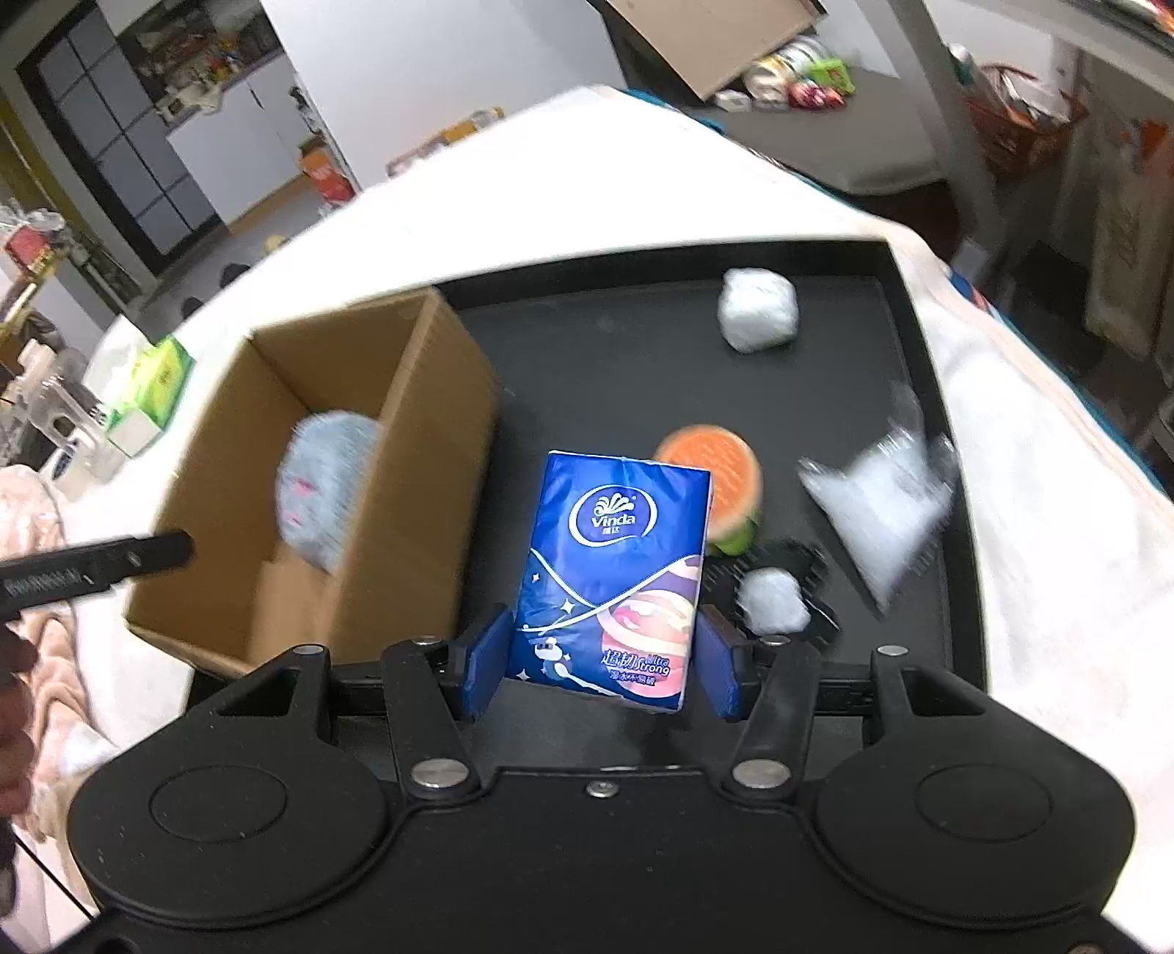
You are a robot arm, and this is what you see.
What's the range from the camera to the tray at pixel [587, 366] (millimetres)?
339 millimetres.
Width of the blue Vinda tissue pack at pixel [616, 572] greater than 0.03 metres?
Yes.
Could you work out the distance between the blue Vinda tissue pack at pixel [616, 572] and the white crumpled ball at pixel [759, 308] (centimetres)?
21.9 centimetres.
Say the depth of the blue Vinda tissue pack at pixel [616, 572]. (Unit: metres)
0.136 metres.
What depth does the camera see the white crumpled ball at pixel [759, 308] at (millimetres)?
295 millimetres.
